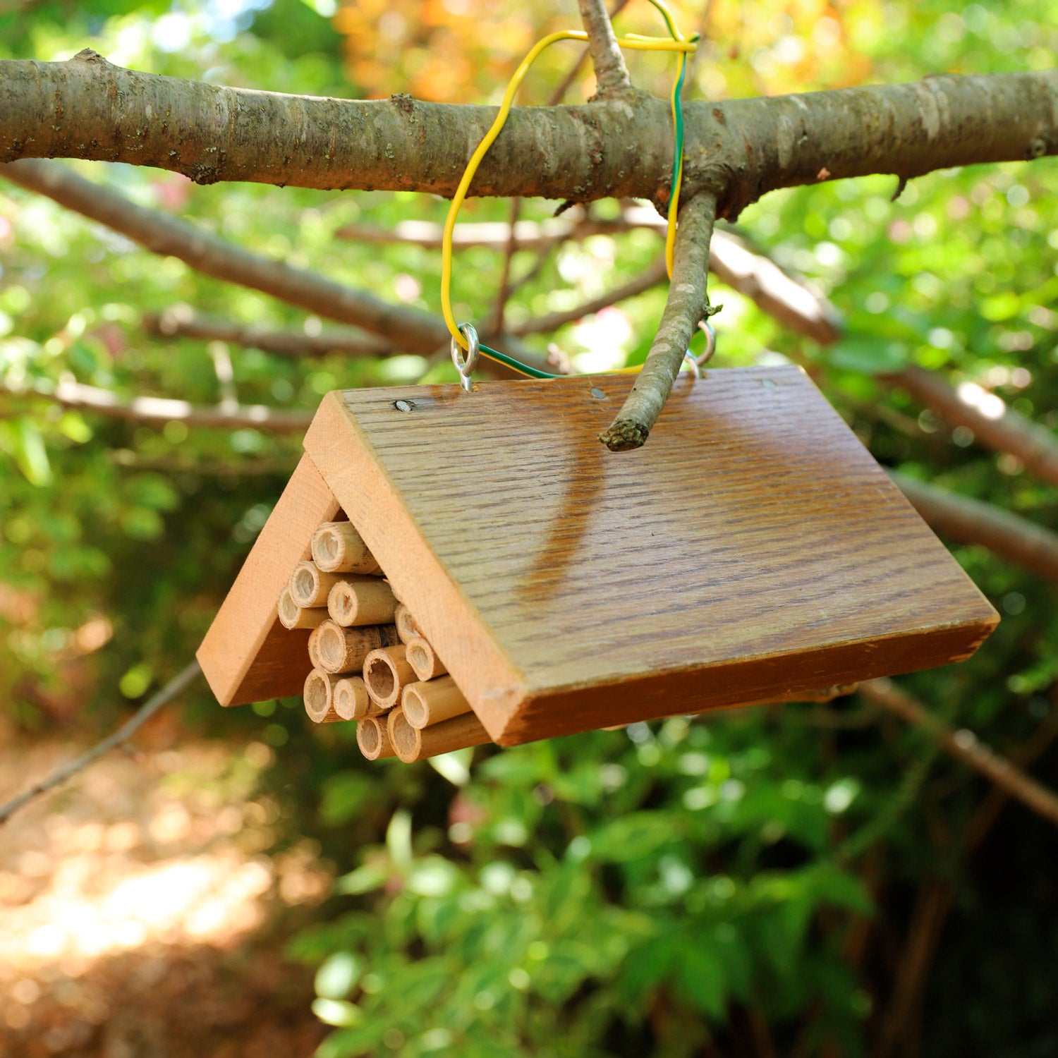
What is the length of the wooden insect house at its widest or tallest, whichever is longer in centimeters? about 18.2 cm
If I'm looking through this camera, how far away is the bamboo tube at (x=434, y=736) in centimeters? about 43.3 cm
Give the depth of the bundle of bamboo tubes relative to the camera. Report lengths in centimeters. about 43.9 cm
